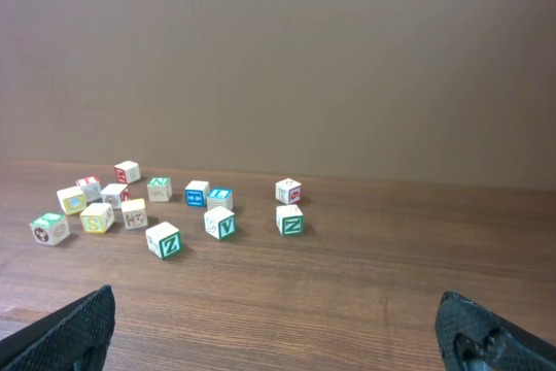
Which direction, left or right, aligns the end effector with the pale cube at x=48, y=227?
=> Looks like left.
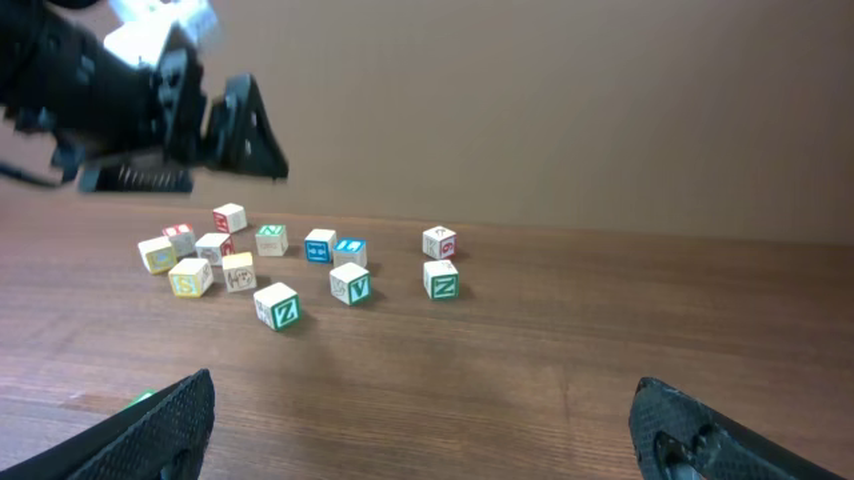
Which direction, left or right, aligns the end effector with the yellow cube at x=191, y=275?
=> Looks like left.
